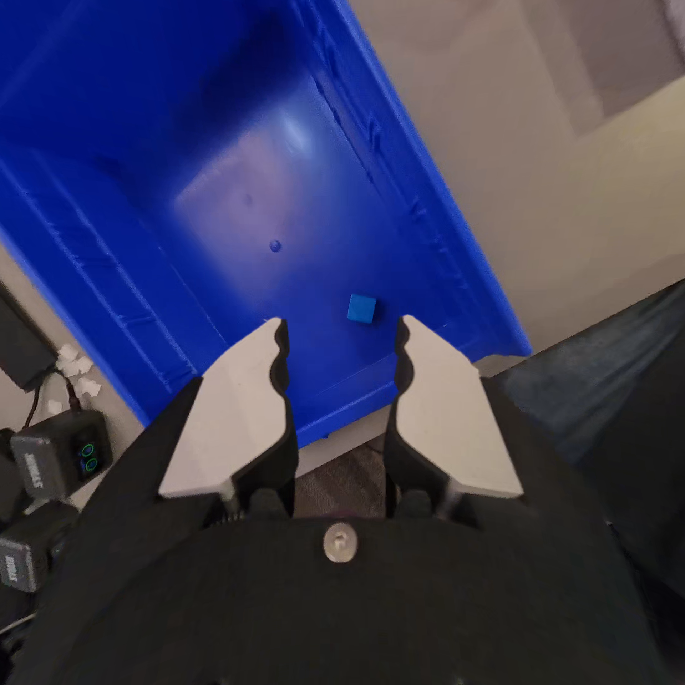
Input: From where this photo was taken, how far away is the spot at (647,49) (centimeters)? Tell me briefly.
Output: Measured from the camera, the spot at (647,49) is 18.1 centimeters away.
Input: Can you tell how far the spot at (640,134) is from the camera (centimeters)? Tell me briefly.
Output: In camera coordinates, the spot at (640,134) has a depth of 19.1 centimeters.
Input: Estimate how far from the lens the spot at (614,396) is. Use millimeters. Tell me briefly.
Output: The spot at (614,396) has a depth from the camera of 240 millimeters.
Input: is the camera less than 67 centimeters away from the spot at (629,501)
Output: yes
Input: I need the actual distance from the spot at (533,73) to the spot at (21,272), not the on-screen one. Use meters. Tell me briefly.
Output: The spot at (533,73) and the spot at (21,272) are 0.482 meters apart.
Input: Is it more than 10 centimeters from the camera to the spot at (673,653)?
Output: yes
